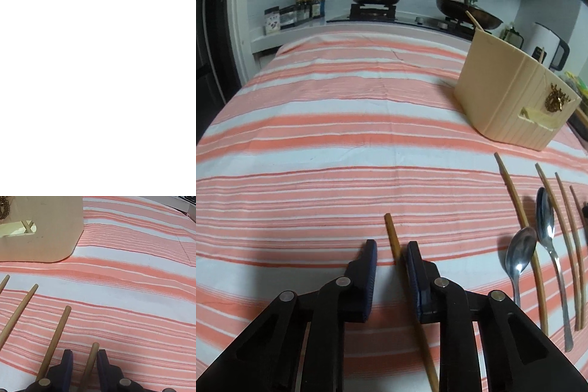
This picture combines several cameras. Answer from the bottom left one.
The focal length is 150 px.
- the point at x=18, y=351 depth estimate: 115 millimeters
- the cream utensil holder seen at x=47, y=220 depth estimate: 147 millimeters
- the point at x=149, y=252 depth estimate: 216 millimeters
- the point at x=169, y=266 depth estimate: 197 millimeters
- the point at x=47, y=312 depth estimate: 143 millimeters
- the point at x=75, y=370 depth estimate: 109 millimeters
